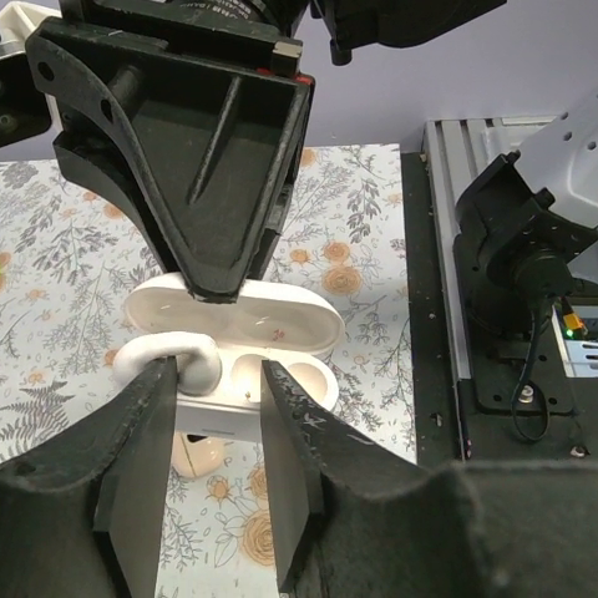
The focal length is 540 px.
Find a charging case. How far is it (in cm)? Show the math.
Pixel: (280, 327)
Opposite edges: (223, 437), (236, 303)
Apparent size = √((236 − 223)² + (437 − 303)²) = 135 px
Actual size ≈ 4.1 cm
Depth = focal length × actual size / apparent size = 540 × 4.1 / 135 = 16.4 cm
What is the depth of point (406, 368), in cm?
46.7
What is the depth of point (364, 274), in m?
0.54
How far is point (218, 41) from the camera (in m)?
0.19
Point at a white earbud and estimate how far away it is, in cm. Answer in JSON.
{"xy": [188, 345], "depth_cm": 15.1}
